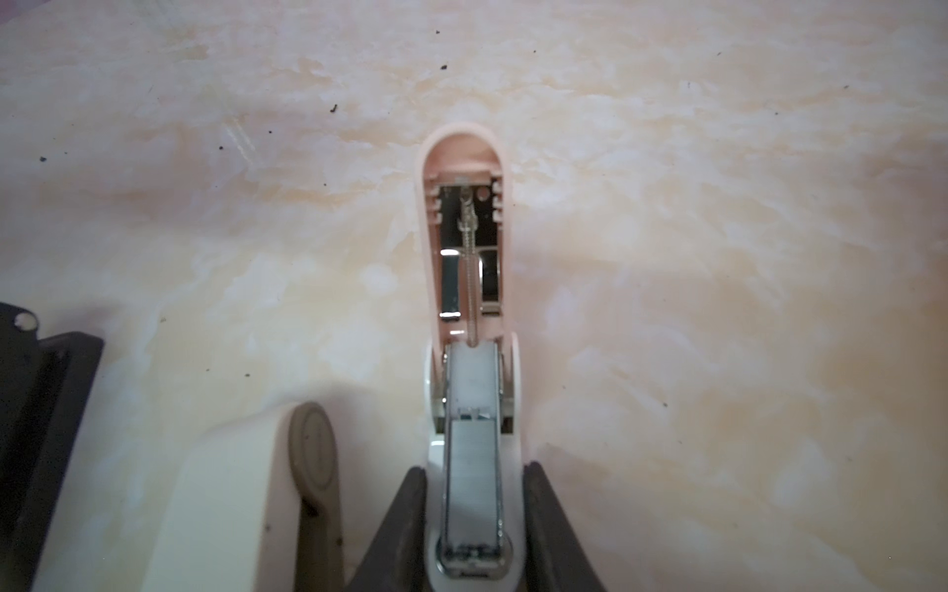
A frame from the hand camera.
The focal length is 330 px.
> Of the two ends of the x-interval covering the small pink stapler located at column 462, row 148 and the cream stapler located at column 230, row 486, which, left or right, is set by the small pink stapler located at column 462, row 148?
Right.
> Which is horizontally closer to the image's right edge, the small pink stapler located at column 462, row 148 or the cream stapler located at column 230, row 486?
The small pink stapler.
